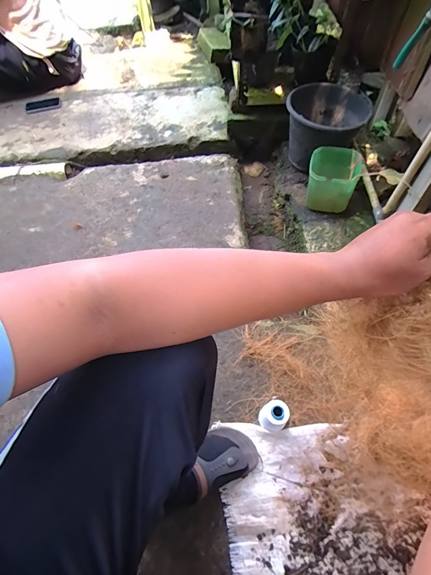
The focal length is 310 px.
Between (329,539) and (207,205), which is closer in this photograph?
(329,539)

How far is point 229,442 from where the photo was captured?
66.9cm

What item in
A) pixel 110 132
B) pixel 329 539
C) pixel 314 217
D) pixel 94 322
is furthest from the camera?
pixel 110 132

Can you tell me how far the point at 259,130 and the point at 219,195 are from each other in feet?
1.246

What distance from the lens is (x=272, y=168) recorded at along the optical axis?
124.2 centimetres

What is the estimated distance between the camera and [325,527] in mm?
588

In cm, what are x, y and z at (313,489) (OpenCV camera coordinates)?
(19.8, 41.0, 62.2)

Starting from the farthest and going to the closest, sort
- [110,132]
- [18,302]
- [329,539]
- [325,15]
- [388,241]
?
[325,15], [110,132], [329,539], [388,241], [18,302]

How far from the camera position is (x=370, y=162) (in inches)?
44.64

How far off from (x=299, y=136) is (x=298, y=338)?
686 mm

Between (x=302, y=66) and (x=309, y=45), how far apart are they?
9.3 cm

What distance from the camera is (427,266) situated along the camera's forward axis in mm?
292

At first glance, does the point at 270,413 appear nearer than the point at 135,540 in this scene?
No

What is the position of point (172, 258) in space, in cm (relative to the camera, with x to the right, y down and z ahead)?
(-4.0, -2.7, 28.5)

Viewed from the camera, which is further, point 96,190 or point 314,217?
point 96,190

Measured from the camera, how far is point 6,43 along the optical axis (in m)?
1.386

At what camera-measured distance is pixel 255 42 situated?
92.7cm

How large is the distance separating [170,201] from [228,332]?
52.9cm

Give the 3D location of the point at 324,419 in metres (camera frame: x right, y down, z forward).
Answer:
(0.245, 0.296, 0.687)

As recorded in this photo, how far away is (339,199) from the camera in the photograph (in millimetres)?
971

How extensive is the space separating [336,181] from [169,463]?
880 mm

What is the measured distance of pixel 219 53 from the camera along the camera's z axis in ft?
4.767

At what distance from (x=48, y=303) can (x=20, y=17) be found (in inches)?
62.65
